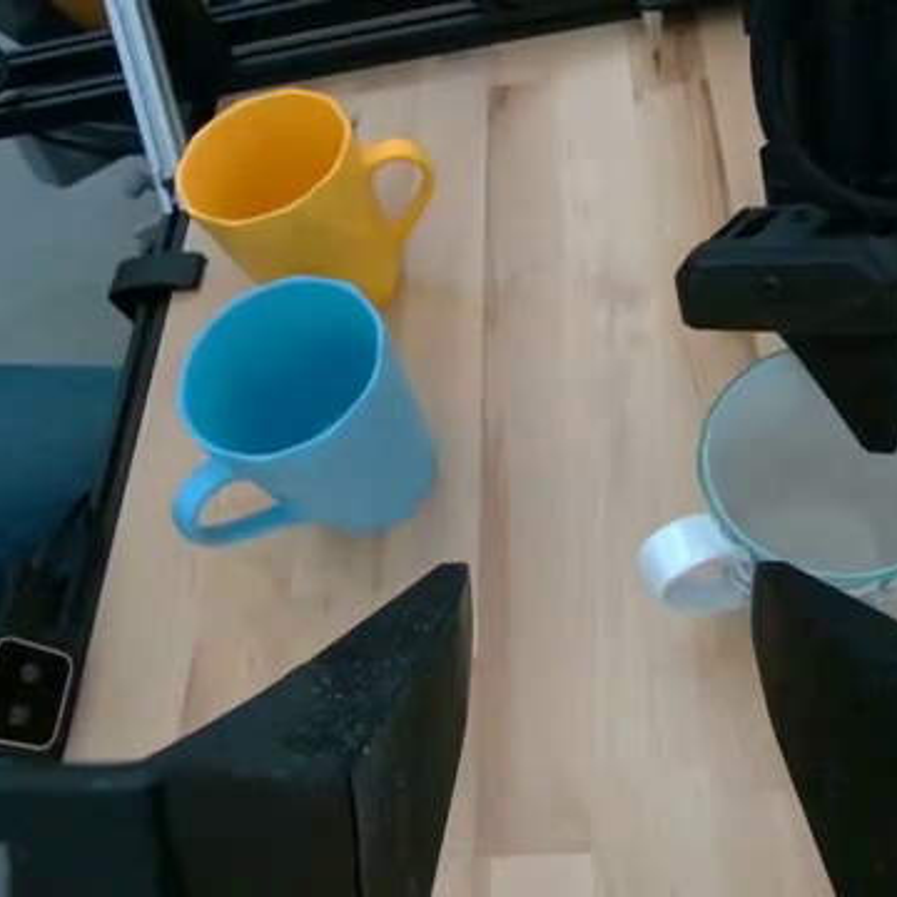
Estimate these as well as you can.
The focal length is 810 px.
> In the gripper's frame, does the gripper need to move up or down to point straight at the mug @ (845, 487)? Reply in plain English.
It's down in the gripper's frame.
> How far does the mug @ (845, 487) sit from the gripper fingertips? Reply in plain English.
Distance is 208 mm.
